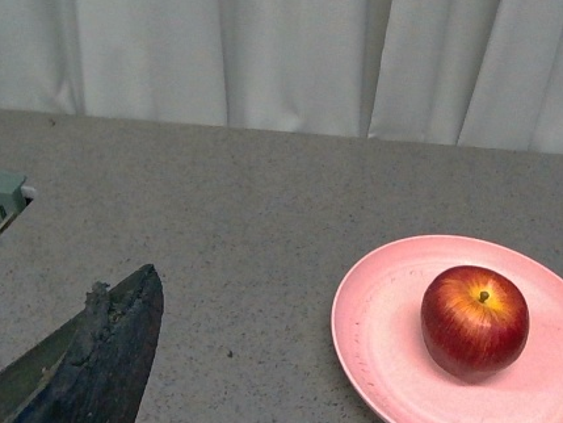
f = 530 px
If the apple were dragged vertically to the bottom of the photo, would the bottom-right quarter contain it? yes
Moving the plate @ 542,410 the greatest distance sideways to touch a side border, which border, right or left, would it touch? left
